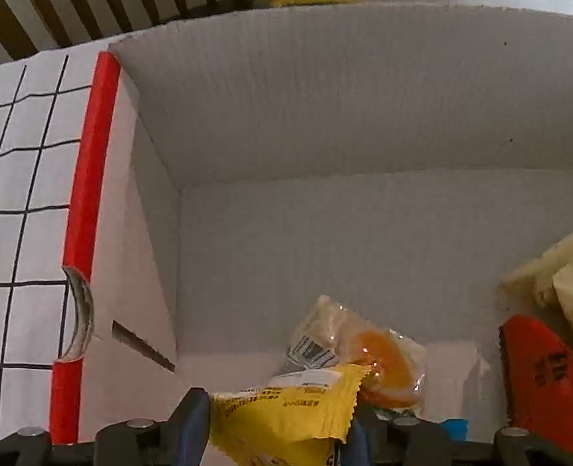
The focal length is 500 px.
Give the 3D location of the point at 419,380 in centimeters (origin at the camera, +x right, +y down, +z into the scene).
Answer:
(5.5, 6.0, 19.5)

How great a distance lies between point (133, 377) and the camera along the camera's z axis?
17.0 centimetres

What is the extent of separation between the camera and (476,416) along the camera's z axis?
0.205 metres

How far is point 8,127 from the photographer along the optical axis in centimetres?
30.7

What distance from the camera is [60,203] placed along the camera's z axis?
27.4 centimetres

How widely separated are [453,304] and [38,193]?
0.245 meters

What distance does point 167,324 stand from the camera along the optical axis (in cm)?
21.9

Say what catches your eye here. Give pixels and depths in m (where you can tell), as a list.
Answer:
- white cardboard box (377,104): 0.216 m
- clear-wrapped orange cake (384,360)
- red packet (570,403): 0.159 m
- yellow snack packet (284,423): 0.123 m

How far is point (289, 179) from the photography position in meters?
0.263

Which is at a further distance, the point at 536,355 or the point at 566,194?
the point at 566,194

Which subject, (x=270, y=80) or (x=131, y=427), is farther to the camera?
(x=270, y=80)

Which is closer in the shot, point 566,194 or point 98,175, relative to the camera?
point 98,175

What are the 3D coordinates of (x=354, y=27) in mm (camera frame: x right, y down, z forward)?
(26, -80, 180)

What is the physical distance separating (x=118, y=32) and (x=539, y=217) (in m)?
0.763

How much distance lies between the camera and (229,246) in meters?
0.251

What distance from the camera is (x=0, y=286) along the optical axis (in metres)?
0.254

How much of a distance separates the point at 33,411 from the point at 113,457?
0.181 metres

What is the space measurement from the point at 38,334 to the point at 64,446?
0.174m
